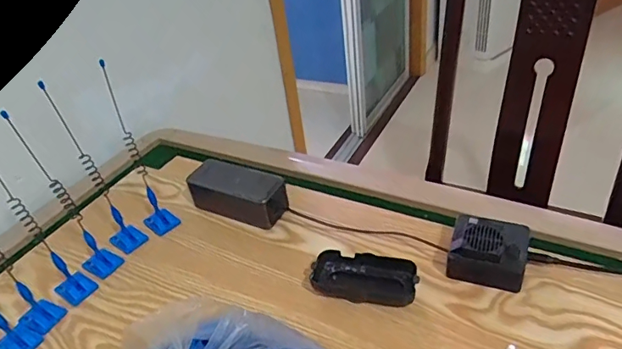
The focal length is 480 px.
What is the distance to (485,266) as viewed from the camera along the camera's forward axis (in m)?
0.497

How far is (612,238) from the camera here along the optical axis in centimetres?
55.3

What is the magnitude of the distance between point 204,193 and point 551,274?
1.383ft

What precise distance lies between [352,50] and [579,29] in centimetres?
111.8

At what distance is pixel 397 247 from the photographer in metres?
0.566

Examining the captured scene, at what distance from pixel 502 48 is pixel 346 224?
214.5 centimetres

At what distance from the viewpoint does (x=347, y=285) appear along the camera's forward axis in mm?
526

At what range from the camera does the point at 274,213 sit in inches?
23.69

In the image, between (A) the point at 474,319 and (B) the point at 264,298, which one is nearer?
(A) the point at 474,319

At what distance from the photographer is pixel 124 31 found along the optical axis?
1.039m

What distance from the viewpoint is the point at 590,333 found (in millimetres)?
455

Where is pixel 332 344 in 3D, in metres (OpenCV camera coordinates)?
(0.021, 0.168, 0.476)

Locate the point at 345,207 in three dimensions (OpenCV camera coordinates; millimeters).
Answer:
(45, 43, 632)

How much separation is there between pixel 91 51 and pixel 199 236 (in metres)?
0.622

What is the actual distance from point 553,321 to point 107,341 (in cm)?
45.3

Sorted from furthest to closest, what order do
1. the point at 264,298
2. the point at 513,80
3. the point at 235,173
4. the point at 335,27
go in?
1. the point at 335,27
2. the point at 513,80
3. the point at 235,173
4. the point at 264,298

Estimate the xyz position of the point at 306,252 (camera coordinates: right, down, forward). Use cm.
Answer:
(-0.6, 9.3, 58.0)

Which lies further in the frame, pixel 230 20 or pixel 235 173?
pixel 230 20

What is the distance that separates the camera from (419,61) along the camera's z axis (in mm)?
2415

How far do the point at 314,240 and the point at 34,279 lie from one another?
13.68 inches

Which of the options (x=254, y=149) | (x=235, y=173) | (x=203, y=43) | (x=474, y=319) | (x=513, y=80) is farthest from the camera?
(x=203, y=43)

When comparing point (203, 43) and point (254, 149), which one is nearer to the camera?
point (254, 149)

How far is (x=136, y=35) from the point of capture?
1.056 meters
